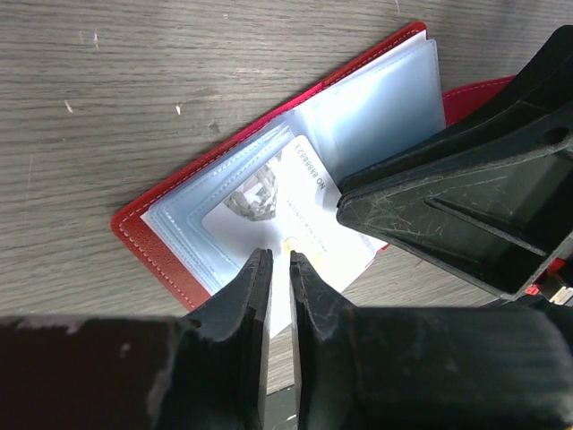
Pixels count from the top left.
Q: If the jaws kept going straight ahead, would they pass within 0.8 inches of the pale printed credit card located at 281,210?
A: Yes.
Q: Determine the left-right offset of the red cover located at 462,100 from the fingertips.
A: Right by 3.8 inches.
Q: how much further does the gripper need to advance to be level with the pale printed credit card located at 281,210
A: 0.8 inches.
Q: How far is the red cover located at 462,100 beyond where the jaws currently end, along the gripper axis?
A: 3.3 inches.
